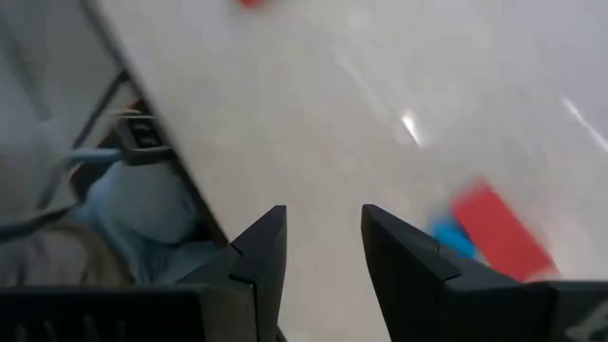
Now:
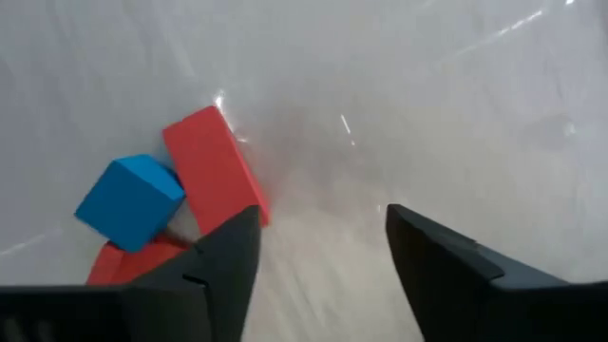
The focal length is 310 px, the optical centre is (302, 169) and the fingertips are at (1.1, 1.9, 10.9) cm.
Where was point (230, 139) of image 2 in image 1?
[509, 210]
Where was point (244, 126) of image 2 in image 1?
[514, 195]
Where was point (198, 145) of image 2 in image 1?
[484, 217]
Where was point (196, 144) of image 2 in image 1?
[482, 216]
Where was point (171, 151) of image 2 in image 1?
[460, 219]
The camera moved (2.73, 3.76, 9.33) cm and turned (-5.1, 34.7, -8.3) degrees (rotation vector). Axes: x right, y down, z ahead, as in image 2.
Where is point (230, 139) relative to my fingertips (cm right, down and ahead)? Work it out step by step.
In image 1: (509, 210)
Lens distortion: small
With the camera's turn undone = (509, 210) rotated by (5.1, -34.7, 8.3) degrees = (292, 189)
Parallax in x = 292 - 230 = 62 px
Pixels from centre = 292 - 302 = -10 px
Depth = (focal length * move right - pixels from centre * move ahead) / parallax = (310 * 2.73 - (-10) * 9.33) / 62 = (846.3 - (-93.3)) / 62 = 939.6 / 62 = 15.2 cm
Right of the camera = (x - centre x) * depth / focal length = (230 - 302) * 15.2 / 310 = -3.5 cm
Down from the camera = (y - centre y) * depth / focal length = (139 - 169) * 15.2 / 310 = -1.5 cm
From the fingertips = (right, down, depth) - fingertips = (-3.5, -1.5, 15.2) - (1.1, 1.9, 10.9) = (-4.6, -3.4, 4.3) cm
Between the fingers? no
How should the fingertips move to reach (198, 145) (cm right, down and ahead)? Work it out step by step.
In image 1: (484, 217)
Lens distortion: small
With the camera's turn undone = (484, 217) rotated by (5.1, -34.7, 8.3) degrees = (273, 193)
Parallax in x = 273 - 198 = 75 px
Pixels from centre = 273 - 302 = -29 px
Depth = (focal length * move right - pixels from centre * move ahead) / parallax = (310 * 2.73 - (-29) * 9.33) / 75 = (846.3 - (-270.57)) / 75 = 1116.87 / 75 = 14.9 cm
Right of the camera = (x - centre x) * depth / focal length = (198 - 302) * 14.9 / 310 = -5.0 cm
Down from the camera = (y - centre y) * depth / focal length = (145 - 169) * 14.9 / 310 = -1.2 cm
From the fingertips = (right, down, depth) - fingertips = (-5.0, -1.2, 14.9) - (1.1, 1.9, 10.9) = (-6.1, -3.1, 4.0) cm
Between the fingers? no
